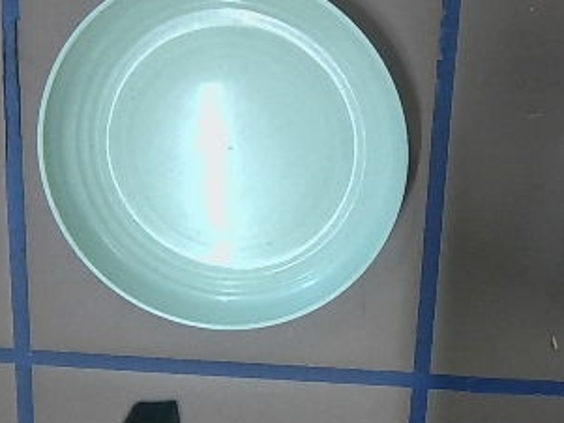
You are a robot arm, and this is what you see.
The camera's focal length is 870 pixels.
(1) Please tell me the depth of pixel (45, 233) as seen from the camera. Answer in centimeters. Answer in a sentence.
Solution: The camera sees pixel (45, 233) at a depth of 52.1 cm.
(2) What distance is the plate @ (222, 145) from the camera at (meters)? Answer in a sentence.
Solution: The distance between the lens and the plate @ (222, 145) is 0.495 m.
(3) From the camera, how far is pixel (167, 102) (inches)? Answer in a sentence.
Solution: In this image, the depth of pixel (167, 102) is roughly 19.5 in.
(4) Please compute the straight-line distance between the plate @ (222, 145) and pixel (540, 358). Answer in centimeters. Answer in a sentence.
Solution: In the real scene, the plate @ (222, 145) and pixel (540, 358) are separated by 22.2 cm, point to point.
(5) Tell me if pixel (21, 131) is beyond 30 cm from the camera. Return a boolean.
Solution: true
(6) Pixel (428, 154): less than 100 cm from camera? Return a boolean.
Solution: true
